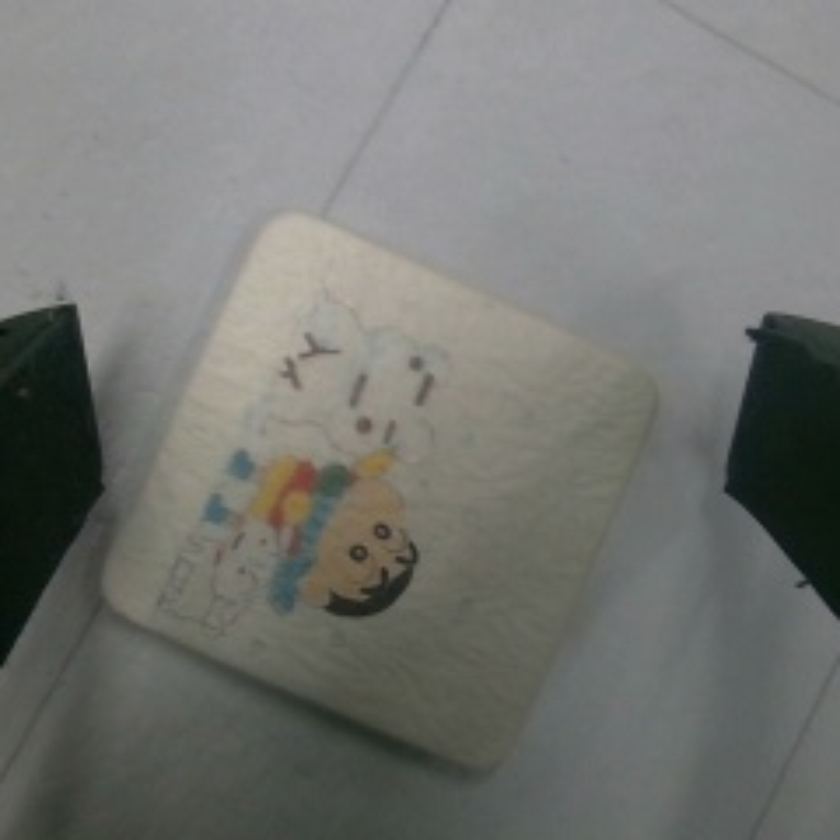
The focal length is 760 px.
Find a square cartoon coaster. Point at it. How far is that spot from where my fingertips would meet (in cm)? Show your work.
Where the fingertips would meet: at (397, 387), depth ≈ 10.8 cm
Square cartoon coaster: at (362, 537), depth ≈ 9.7 cm
Ahead = object depth - fingertip depth = 9.7 - 10.8 = -1.1 cm
Right of the fingertips ≈ -0.5 cm
Down from the fingertips ≈ 2.0 cm
Distance = sqrt(ahead^2 + right^2 + down^2) = sqrt((-1.1)^2 + (-0.5)^2 + 2.0^2) = 2.3 cm
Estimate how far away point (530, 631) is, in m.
0.098
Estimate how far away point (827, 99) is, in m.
0.107
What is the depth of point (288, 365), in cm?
9.7
